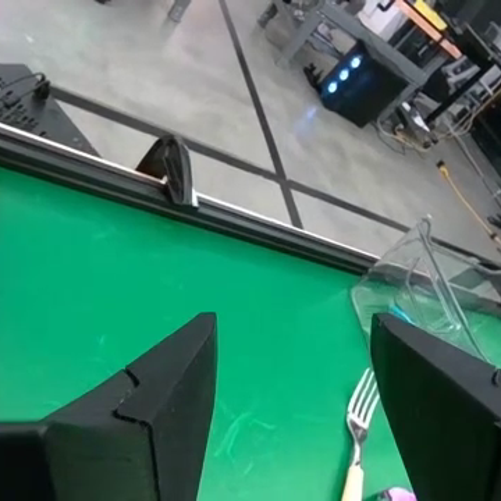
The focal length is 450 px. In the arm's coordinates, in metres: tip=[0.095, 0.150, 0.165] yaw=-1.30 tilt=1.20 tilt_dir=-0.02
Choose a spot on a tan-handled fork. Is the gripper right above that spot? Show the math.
Tan-handled fork: pixel (365, 398)
Where the gripper would land: (57, 500)
Offset right in the picture ≈ 0.233 m
Offset up in the picture ≈ 0.116 m
Picture right, in the arm's axes = (cos(yaw), sin(yaw)) = (cos(-1.30), sin(-1.30)) = (0.267, -0.964)
Picture up, in the arm's axes = (-sin(yaw), cos(yaw)) = (0.964, 0.267)
Move = offset right × picture right + offset up × picture up = 0.233 × (0.267, -0.964) + 0.116 × (0.964, 0.267) = (0.174, -0.194) m
Goal = tip + move = (0.095, 0.150) + (0.174, -0.194) = (0.269, -0.044) m
Length of the move = √(0.174² + (-0.194)²) = 0.261 m
Lined up (within 0.02 m)? 0.261 ≥ 0.02, so no
